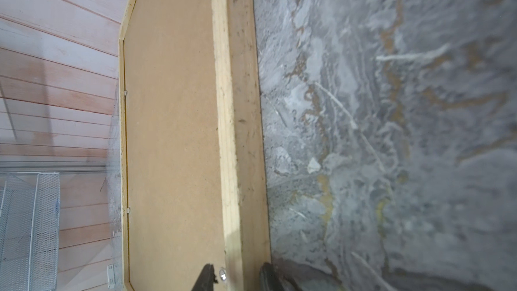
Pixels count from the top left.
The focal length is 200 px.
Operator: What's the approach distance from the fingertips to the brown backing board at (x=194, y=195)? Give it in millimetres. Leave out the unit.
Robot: 65
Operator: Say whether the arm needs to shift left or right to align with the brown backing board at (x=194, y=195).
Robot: left
